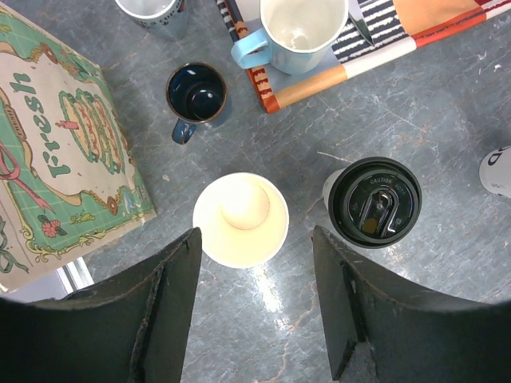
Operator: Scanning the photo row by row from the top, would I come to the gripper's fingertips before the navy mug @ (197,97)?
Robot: no
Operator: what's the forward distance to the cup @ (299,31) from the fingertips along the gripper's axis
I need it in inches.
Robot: 12.5 in
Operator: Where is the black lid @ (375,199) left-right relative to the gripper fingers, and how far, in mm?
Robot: right: 110 mm
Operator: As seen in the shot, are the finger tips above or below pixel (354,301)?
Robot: above
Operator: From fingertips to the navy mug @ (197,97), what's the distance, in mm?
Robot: 286 mm
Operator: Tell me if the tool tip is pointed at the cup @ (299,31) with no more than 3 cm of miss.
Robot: no
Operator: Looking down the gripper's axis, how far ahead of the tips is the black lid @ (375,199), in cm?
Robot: 10.1 cm
